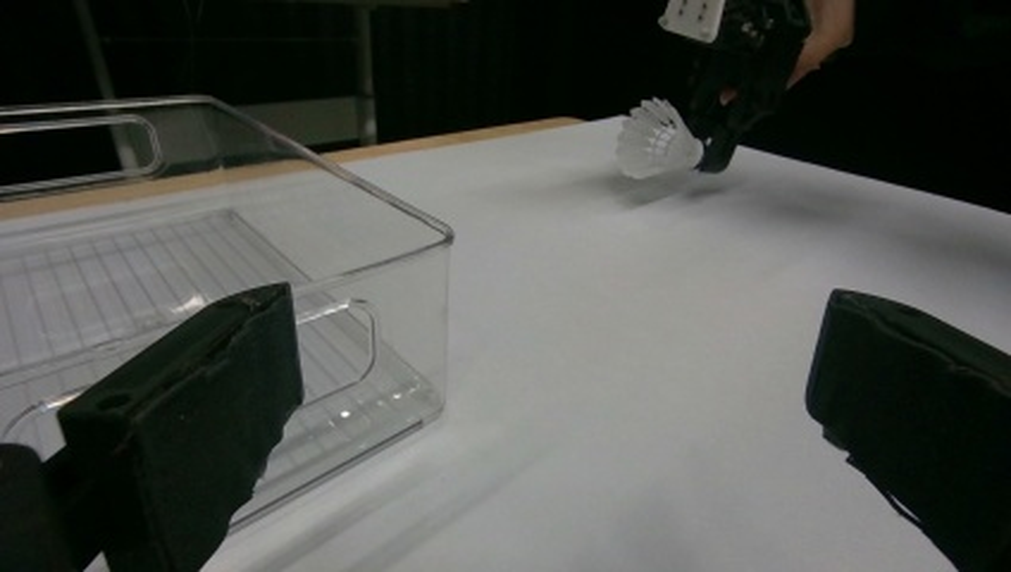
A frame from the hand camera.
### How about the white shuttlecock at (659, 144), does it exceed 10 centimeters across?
nope

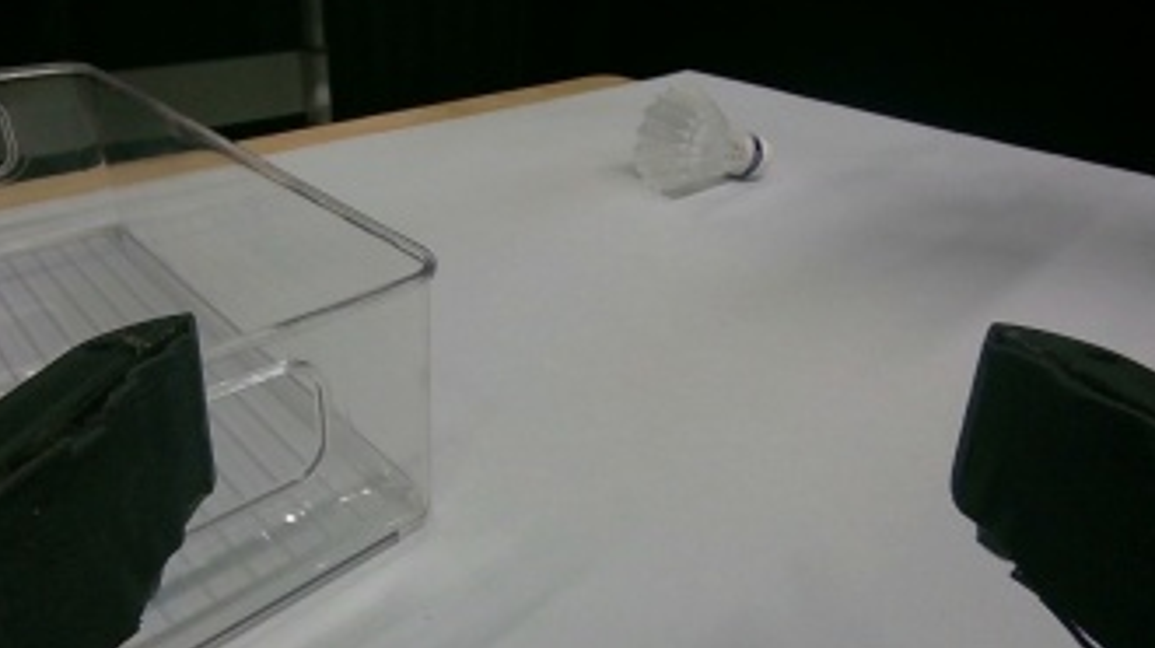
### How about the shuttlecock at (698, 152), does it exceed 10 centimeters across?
nope

